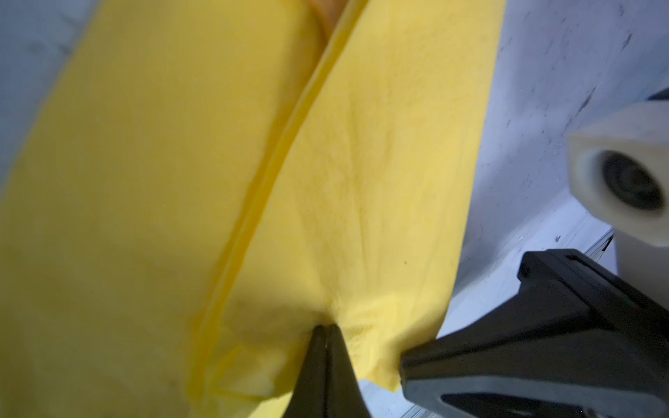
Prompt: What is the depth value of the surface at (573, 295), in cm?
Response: 10.1 cm

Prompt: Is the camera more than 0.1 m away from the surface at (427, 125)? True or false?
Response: false

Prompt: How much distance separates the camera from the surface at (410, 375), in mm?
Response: 103 mm

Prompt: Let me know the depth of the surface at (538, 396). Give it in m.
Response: 0.084 m

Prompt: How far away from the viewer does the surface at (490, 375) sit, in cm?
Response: 9.0 cm

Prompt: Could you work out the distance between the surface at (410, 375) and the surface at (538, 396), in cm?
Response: 4.4 cm

